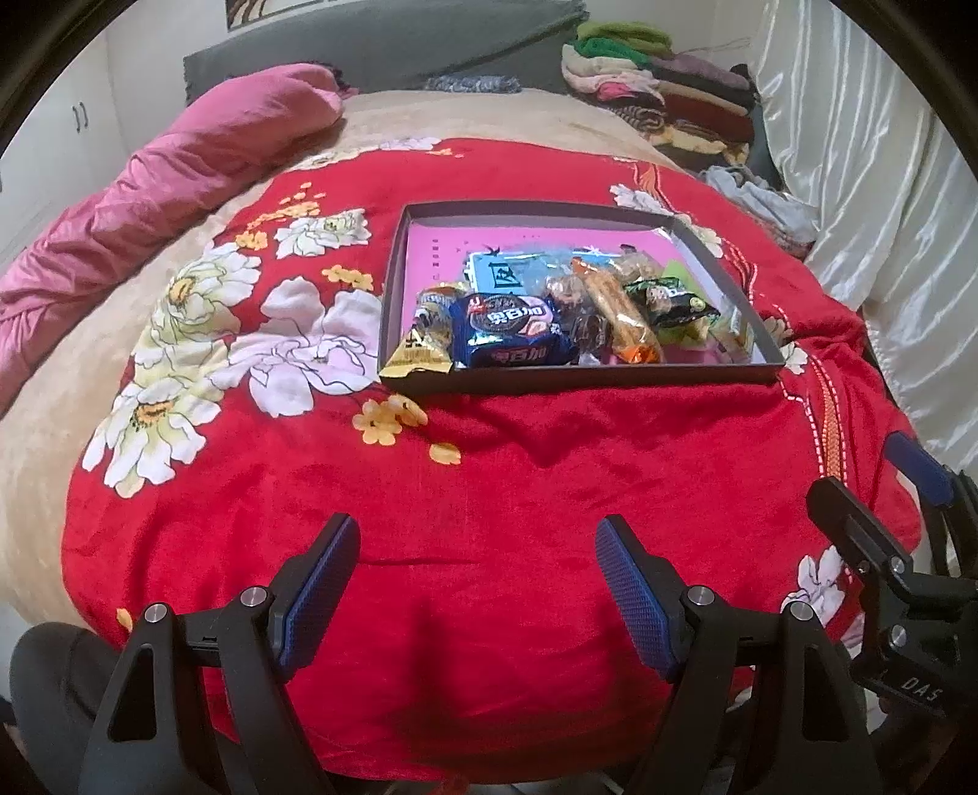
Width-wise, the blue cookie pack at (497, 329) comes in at 6.1 centimeters.
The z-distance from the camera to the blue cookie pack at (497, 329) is 20.5 centimeters.
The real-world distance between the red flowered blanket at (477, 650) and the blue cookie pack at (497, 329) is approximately 16.6 centimeters.
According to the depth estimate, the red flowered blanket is 15.2 centimeters from the camera.
